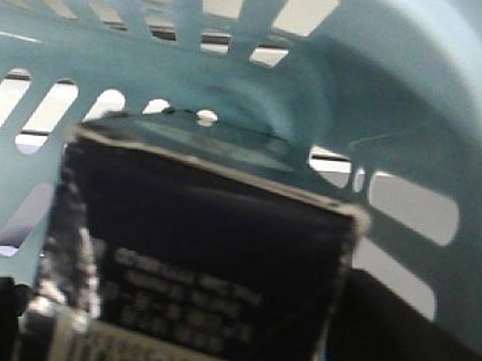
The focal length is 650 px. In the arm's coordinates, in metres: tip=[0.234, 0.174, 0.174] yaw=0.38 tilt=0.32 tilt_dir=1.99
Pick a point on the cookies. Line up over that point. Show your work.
Cookies: at (185, 284)
Going straight down, the gripper lands at: (170, 322)
Gap right in the image ~ 0.002 m
Gap up in the image ~ 0.015 m
Image right, in the arm's axes = (cos(yaw), sin(yaw)) = (cos(0.38), sin(0.38)) = (0.929, 0.371)
Image up, in the arm's axes = (-sin(yaw), cos(yaw)) = (-0.371, 0.929)
Move = gap right * image right + gap up * image up = 0.002 * (0.929, 0.371) + 0.015 * (-0.371, 0.929) = (-0.004, 0.015) m
Goal = tip + move = (0.234, 0.174) + (-0.004, 0.015) = (0.230, 0.189) m
Length of the move = sqrt((-0.004)**2 + 0.015**2) = 0.016 m
Lined up to begin with (within 0.02 m)? 0.016 < 0.02, so yes
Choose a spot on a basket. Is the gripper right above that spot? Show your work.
Basket: at (435, 37)
Going straight down, the gripper lands at: (170, 322)
Gap right in the image ~ 0.039 m
Gap up in the image ~ 0.051 m
Image right, in the arm's axes = (cos(yaw), sin(yaw)) = (cos(0.38), sin(0.38)) = (0.929, 0.371)
Image up, in the arm's axes = (-sin(yaw), cos(yaw)) = (-0.371, 0.929)
Move = gap right * image right + gap up * image up = 0.039 * (0.929, 0.371) + 0.051 * (-0.371, 0.929) = (0.017, 0.062) m
Goal = tip + move = (0.234, 0.174) + (0.017, 0.062) = (0.251, 0.236) m
Length of the move = sqrt(0.017**2 + 0.062**2) = 0.064 m
Lined up (within 0.02 m)? 0.064 >= 0.02, so no
